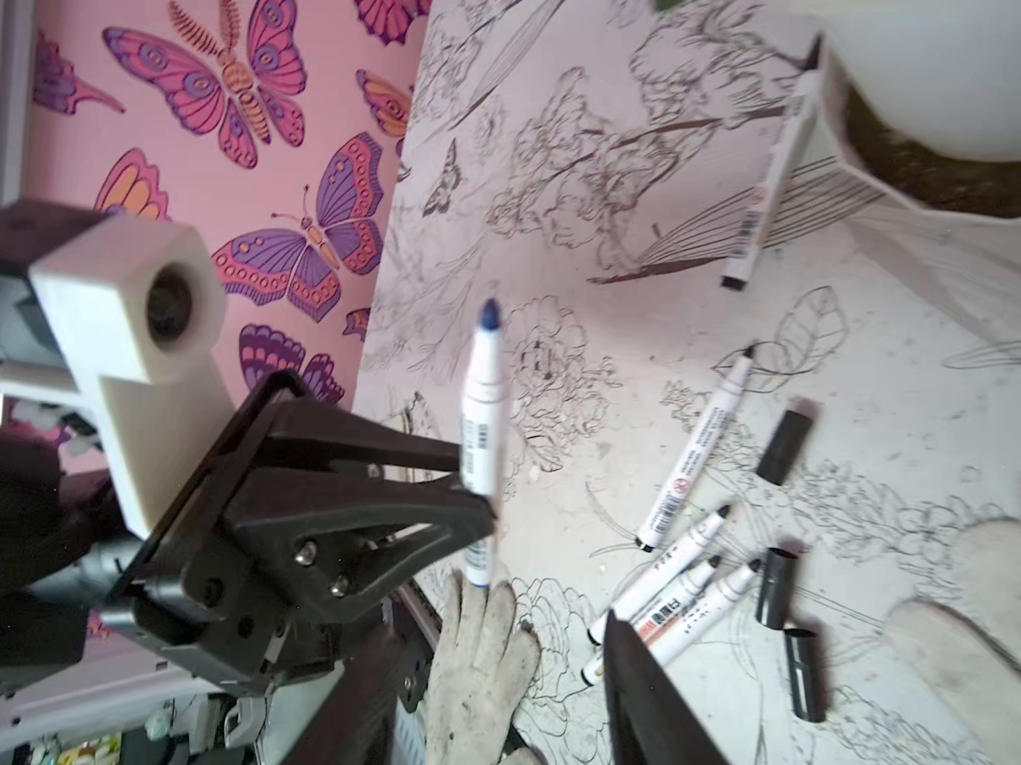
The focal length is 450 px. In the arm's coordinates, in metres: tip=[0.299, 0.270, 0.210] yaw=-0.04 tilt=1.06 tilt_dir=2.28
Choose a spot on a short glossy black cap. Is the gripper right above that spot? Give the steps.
Short glossy black cap: at (780, 562)
Spot straight below the gripper: (812, 564)
Gap right in the image ≈ -0.010 m
Gap up in the image ≈ 0.001 m
Image right, in the arm's axes = (cos(yaw), sin(yaw)) = (cos(-0.04), sin(-0.04)) = (0.999, -0.040)
Image up, in the arm's axes = (-sin(yaw), cos(yaw)) = (0.040, 0.999)
Move = gap right * image right + gap up * image up = -0.010 * (0.999, -0.040) + 0.001 * (0.040, 0.999) = (-0.010, 0.001) m
New position = tip + move = (0.299, 0.270) + (-0.010, 0.001) = (0.289, 0.271) m
Distance to move = sqrt((-0.010)^2 + 0.001^2) = 0.010 m
Lined up (within 0.02 m)? 0.010 < 0.02, so yes
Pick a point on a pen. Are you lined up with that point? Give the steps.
Pen: at (722, 403)
Spot straight below the gripper: (812, 564)
Gap right in the image ≈ -0.028 m
Gap up in the image ≈ 0.076 m
Image right, in the arm's axes = (cos(yaw), sin(yaw)) = (cos(-0.04), sin(-0.04)) = (0.999, -0.040)
Image up, in the arm's axes = (-sin(yaw), cos(yaw)) = (0.040, 0.999)
Move = gap right * image right + gap up * image up = -0.028 * (0.999, -0.040) + 0.076 * (0.040, 0.999) = (-0.025, 0.077) m
New position = tip + move = (0.299, 0.270) + (-0.025, 0.077) = (0.274, 0.347) m
Distance to move = sqrt((-0.025)^2 + 0.077^2) = 0.081 m
Lined up (within 0.02 m)? 0.081 >= 0.02, so no
